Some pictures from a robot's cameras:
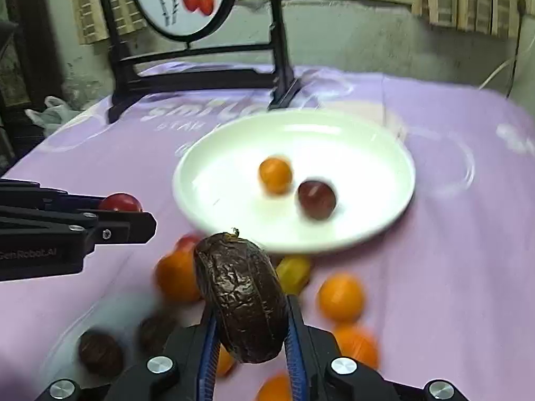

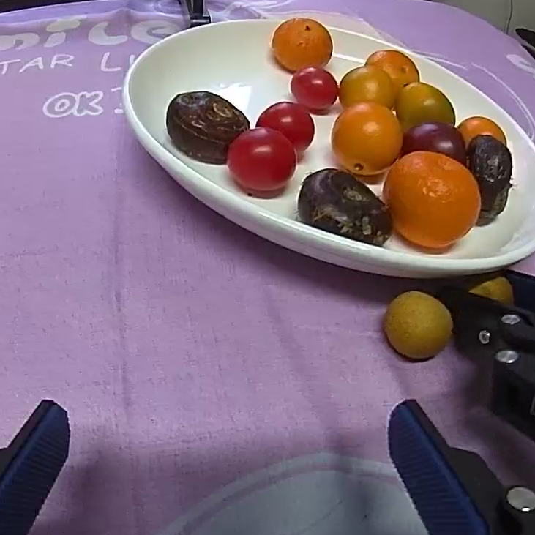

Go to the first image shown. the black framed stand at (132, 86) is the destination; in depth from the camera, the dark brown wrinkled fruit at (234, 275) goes farther
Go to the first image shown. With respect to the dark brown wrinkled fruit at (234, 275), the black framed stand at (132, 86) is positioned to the left in the frame.
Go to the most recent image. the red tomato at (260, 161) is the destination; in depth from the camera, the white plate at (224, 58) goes closer
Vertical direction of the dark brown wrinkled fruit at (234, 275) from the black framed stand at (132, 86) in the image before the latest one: down
